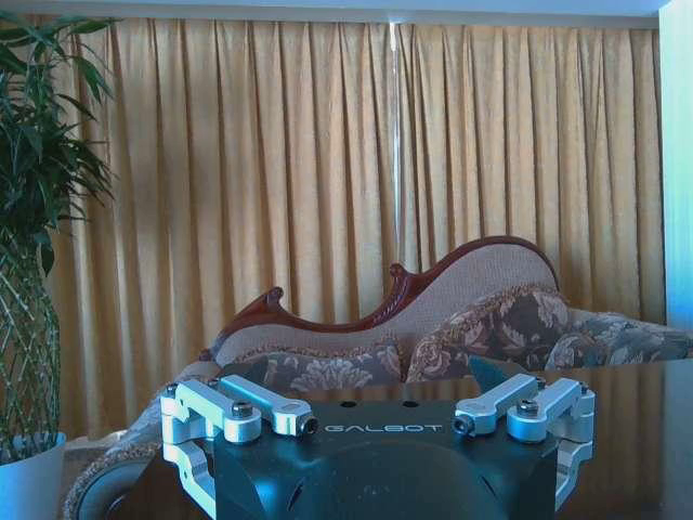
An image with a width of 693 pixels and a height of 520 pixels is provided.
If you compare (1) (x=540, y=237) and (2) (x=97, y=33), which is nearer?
(2) (x=97, y=33)

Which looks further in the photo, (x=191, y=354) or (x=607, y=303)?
(x=607, y=303)

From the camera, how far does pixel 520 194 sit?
261.3 centimetres

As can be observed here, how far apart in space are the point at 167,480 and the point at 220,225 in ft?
6.597

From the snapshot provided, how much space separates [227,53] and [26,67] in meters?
0.984

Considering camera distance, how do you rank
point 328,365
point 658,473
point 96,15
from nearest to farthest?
point 658,473, point 328,365, point 96,15

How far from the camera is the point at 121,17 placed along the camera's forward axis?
88.53 inches

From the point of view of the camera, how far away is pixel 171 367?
2.375 meters

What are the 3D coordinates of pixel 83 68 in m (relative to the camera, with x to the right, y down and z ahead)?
(-1.146, -0.852, 1.834)

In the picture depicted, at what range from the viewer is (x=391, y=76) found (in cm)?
245.7

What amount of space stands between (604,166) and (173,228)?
2.648 metres

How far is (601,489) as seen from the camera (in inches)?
16.89

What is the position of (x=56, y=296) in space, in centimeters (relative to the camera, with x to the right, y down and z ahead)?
(-153.9, 16.4, 223.6)

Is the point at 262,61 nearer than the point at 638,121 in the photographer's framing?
Yes

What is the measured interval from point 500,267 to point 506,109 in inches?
46.20

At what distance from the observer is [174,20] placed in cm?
229.4

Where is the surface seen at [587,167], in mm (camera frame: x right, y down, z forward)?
(1495, -613, 2652)

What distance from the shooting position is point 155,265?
7.670ft

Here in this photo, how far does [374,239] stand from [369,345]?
0.823 metres

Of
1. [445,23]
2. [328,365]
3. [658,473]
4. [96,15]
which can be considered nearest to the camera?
[658,473]

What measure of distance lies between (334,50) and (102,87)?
1225 mm

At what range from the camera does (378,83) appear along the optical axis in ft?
8.013

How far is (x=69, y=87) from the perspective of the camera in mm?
2228
